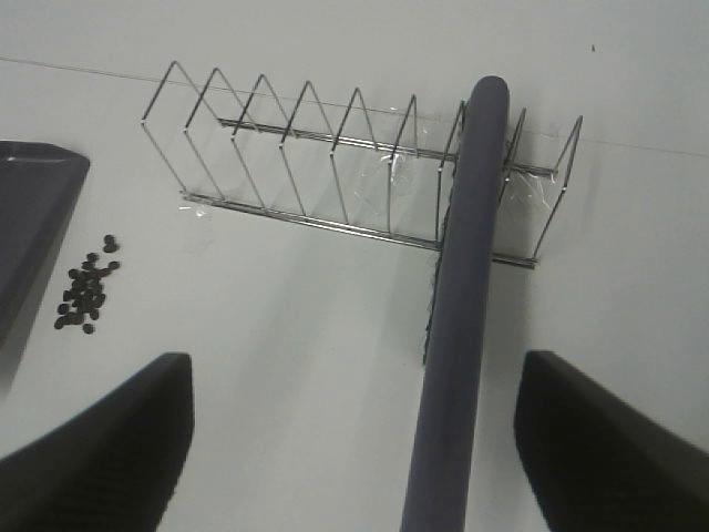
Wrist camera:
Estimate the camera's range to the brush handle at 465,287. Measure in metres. 0.301
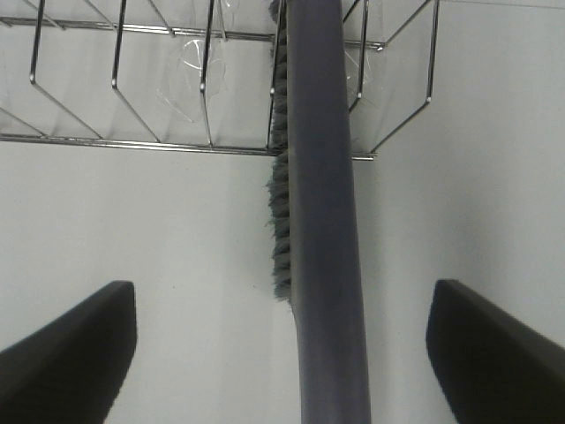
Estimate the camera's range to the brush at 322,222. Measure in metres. 0.199
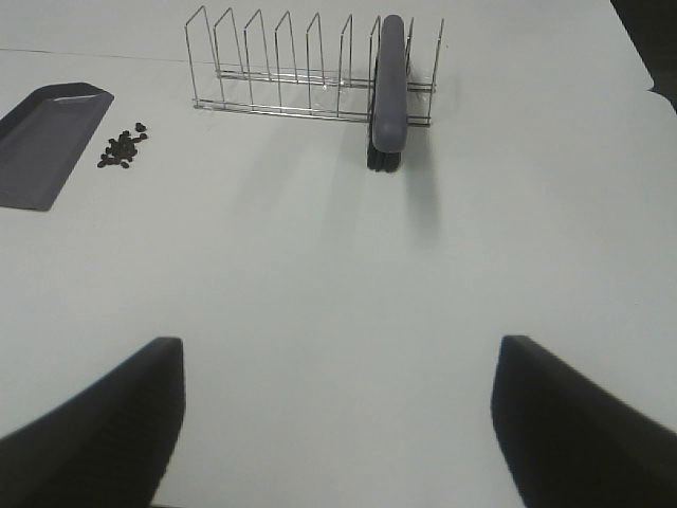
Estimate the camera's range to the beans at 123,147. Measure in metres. 0.617
